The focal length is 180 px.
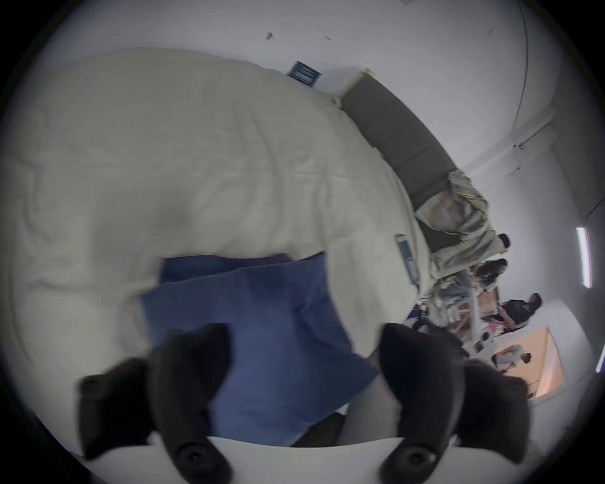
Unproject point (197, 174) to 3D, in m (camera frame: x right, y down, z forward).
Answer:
(-0.148, -0.097, 0.214)

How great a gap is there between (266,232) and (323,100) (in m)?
0.832

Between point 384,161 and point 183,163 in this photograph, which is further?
point 384,161

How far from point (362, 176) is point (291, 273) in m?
0.434

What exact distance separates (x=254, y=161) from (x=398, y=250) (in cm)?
45.8

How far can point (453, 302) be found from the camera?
1.946 metres

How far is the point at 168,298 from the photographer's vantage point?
12.4 centimetres

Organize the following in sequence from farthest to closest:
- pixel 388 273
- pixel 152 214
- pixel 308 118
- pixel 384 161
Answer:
1. pixel 384 161
2. pixel 308 118
3. pixel 388 273
4. pixel 152 214

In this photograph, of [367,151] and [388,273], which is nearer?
[388,273]

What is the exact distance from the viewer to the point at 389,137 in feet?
2.320

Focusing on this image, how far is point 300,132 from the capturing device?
16.38 inches

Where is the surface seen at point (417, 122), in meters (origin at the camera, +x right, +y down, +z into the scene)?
(0.526, -0.554, 0.593)

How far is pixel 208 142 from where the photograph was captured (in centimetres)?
24.0

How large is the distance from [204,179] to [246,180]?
0.067 m

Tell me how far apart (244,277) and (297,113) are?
51.7cm

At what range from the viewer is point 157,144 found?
182 millimetres

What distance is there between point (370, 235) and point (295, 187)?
222 millimetres

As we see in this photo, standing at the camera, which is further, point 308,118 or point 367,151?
point 367,151

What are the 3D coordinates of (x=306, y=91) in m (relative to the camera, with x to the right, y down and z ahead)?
(0.015, -0.707, 0.644)

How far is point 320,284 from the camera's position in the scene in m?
0.257

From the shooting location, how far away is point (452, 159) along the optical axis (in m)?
0.535

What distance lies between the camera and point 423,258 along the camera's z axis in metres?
0.572

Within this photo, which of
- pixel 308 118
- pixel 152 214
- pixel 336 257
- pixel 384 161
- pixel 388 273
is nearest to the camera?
pixel 152 214
